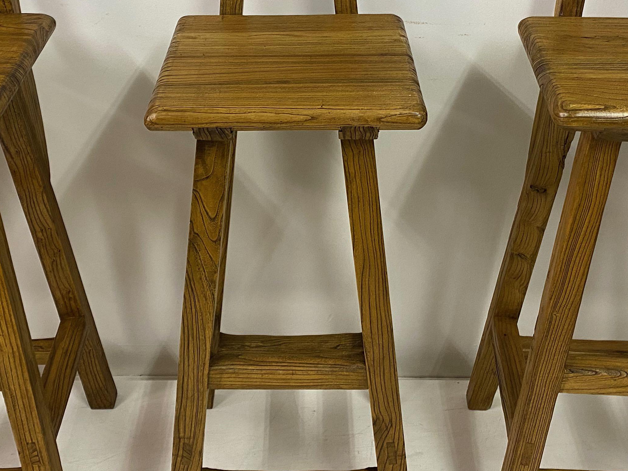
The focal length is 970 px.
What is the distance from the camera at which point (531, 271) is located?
5.50 feet

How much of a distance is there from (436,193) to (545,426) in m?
0.53

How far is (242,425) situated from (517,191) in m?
0.67

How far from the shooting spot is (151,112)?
3.77ft

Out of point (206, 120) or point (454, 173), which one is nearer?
point (206, 120)

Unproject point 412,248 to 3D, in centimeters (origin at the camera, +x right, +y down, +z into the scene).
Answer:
(19, 2, 187)

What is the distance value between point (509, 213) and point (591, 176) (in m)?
0.55

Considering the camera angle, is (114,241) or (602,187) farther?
(114,241)

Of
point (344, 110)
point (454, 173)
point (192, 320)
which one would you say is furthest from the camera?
point (454, 173)

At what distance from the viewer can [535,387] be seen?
4.64 ft

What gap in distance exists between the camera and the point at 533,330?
184 centimetres

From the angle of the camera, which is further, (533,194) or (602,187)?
(533,194)

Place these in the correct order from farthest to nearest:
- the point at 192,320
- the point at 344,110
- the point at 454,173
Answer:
the point at 454,173 > the point at 192,320 > the point at 344,110

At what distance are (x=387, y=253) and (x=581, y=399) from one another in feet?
1.55

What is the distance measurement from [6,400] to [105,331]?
0.56 m

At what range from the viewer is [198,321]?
1377 millimetres

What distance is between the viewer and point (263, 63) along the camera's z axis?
49.5 inches

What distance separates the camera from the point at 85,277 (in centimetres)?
191

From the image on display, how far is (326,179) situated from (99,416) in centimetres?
62

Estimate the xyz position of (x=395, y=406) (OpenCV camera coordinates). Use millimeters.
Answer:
(117, 245, 1433)

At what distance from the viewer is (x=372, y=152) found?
1.27m

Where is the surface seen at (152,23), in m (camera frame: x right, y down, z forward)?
(-0.28, -0.36, 1.64)

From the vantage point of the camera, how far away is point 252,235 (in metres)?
1.86
